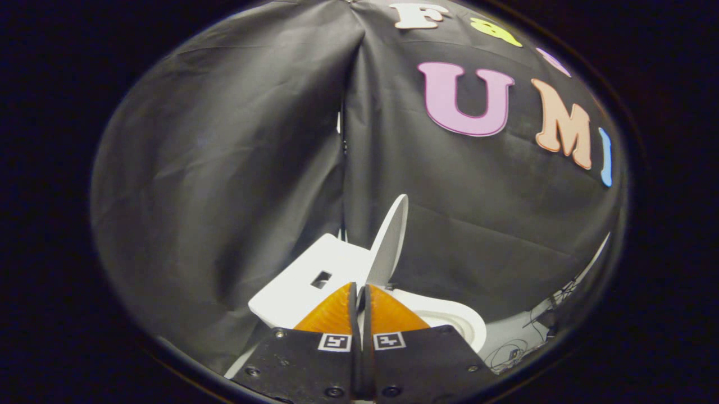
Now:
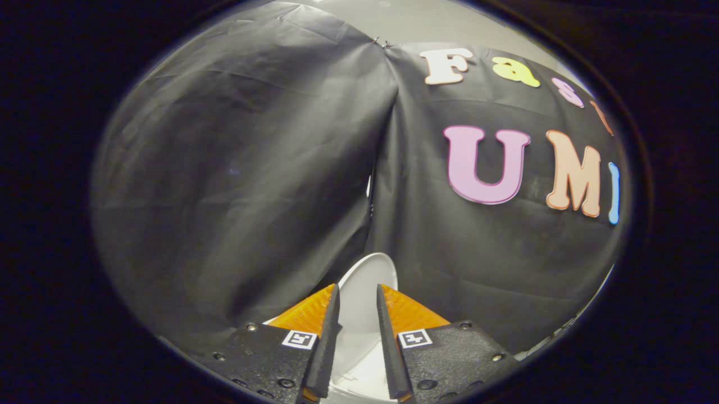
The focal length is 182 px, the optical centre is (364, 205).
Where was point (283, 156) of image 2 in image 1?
[239, 106]
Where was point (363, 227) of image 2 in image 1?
[338, 166]
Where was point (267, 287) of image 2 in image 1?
[247, 252]
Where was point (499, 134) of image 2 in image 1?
[479, 72]
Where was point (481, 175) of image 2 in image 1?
[462, 107]
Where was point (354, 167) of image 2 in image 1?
[319, 103]
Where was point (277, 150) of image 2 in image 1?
[231, 101]
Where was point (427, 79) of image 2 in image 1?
[397, 24]
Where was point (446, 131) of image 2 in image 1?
[420, 66]
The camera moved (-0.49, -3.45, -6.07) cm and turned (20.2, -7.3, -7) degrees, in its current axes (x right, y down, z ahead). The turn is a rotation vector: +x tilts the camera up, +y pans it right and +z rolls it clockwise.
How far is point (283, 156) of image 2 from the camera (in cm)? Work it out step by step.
Match in image 1: (239, 106)
Lens distortion: too large to triangulate
Estimated depth: about 56.6 cm
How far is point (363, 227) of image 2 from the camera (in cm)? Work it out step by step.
Match in image 1: (338, 166)
Lens distortion: too large to triangulate
Estimated depth: about 75.6 cm
